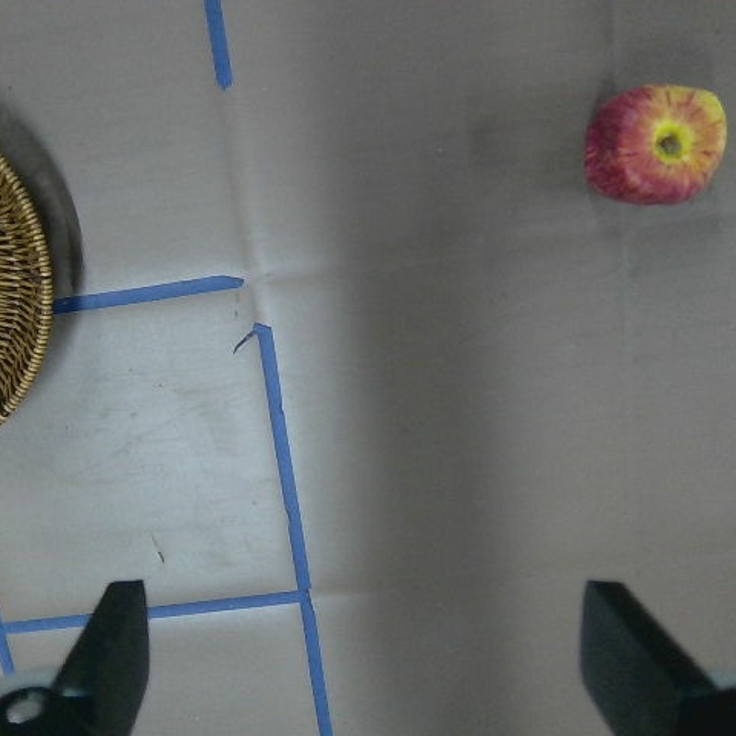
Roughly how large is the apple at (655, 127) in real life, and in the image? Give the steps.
True size ≈ 6.3 cm
Edge pixels: (655, 85), (655, 203)
Apparent size = 203 - 85 = 118 px
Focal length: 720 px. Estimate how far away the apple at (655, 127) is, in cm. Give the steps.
Depth = focal length × true size / apparent size = 720 × 6.3 / 118 = 38.4 cm
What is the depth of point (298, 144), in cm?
45.1
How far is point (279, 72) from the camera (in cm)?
44.1
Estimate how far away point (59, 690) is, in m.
0.10
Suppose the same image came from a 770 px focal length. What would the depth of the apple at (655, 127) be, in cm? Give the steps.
Depth = focal length × true size / apparent size = 770 × 6.3 / 118 = 41.1 cm
